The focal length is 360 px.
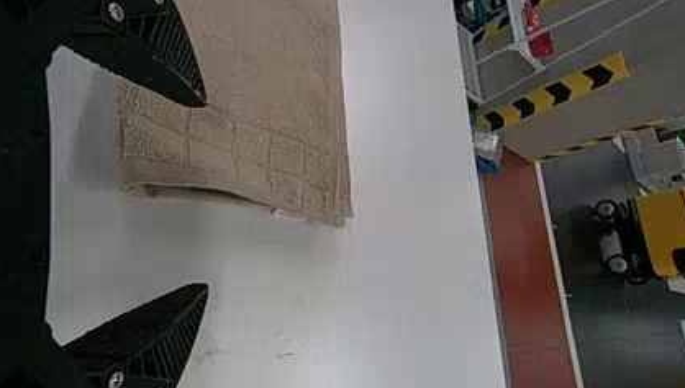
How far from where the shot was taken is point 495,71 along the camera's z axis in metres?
2.200

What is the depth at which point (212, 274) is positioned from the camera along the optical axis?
215 millimetres

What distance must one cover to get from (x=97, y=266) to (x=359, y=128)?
229mm

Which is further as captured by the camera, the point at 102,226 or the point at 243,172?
the point at 243,172

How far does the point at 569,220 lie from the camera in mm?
2929

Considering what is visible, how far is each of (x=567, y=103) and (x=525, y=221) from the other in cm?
80.6

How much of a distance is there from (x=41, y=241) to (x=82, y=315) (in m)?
0.096

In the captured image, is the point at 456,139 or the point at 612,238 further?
the point at 612,238

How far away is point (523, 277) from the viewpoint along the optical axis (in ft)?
7.102

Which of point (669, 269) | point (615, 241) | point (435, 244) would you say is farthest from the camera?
point (615, 241)

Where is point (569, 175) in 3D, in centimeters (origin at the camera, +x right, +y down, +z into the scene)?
(210.0, -16.7, 323.8)

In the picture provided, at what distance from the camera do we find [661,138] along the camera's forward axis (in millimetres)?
5173

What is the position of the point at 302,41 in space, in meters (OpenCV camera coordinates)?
(-0.034, -0.131, 0.305)

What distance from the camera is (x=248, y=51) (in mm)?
268

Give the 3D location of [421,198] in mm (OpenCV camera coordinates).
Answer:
(82, 5, 366)

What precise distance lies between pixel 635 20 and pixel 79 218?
230.1cm

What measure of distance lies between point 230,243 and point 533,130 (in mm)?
2452

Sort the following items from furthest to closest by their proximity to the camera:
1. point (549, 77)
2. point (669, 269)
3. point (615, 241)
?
point (615, 241), point (669, 269), point (549, 77)

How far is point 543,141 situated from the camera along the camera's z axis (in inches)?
94.25

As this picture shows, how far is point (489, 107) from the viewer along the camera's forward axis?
2.209m

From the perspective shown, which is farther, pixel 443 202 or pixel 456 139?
pixel 456 139

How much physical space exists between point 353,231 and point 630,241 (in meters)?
3.937

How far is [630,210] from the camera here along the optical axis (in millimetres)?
3249
